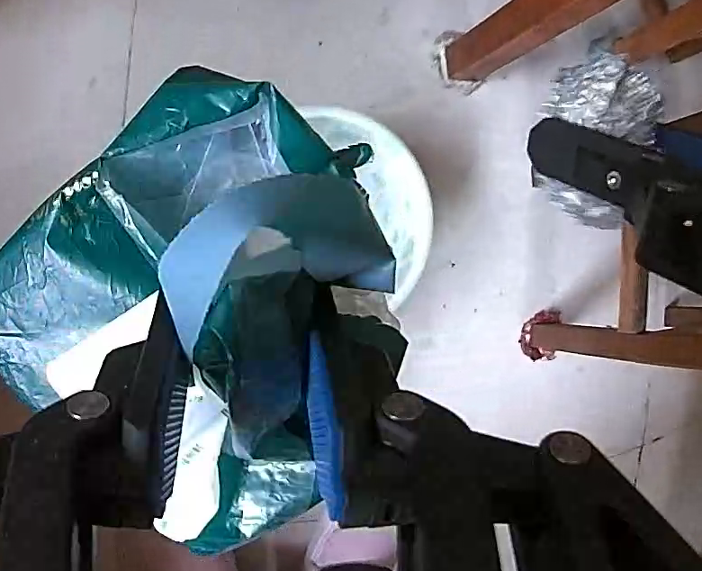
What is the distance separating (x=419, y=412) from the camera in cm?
8.3

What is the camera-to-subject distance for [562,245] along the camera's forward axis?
2.346 ft

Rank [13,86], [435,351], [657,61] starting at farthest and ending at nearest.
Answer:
1. [657,61]
2. [435,351]
3. [13,86]

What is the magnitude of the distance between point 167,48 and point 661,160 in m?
0.543

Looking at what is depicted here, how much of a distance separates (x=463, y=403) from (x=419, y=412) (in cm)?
62.0

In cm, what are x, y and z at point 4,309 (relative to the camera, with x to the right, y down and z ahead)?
(-7.4, 0.8, 10.4)

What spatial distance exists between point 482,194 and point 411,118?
0.427 feet

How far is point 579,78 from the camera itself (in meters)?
0.156

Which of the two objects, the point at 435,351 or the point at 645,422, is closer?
the point at 435,351

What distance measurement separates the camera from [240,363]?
0.313ft

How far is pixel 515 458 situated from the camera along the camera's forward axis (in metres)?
0.079

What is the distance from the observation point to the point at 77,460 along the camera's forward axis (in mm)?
65

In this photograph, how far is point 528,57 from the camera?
688 mm

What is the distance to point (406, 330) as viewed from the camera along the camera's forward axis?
0.642m

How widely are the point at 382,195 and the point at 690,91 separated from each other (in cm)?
72.3

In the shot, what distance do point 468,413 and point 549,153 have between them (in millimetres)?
568

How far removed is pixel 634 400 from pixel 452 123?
1.749 feet

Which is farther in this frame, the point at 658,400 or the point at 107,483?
the point at 658,400

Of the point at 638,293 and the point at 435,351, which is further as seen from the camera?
the point at 435,351

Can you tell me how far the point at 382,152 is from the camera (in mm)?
451

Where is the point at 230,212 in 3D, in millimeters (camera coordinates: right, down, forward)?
(-20, -12, 92)

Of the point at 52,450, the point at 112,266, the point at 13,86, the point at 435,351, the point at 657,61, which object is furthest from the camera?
the point at 657,61

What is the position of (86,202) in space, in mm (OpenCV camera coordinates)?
(-54, -16, 103)
